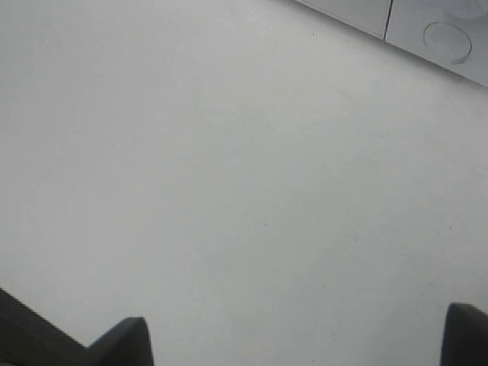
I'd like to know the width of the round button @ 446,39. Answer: about 1.4 inches
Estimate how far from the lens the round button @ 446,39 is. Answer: about 13.5 inches
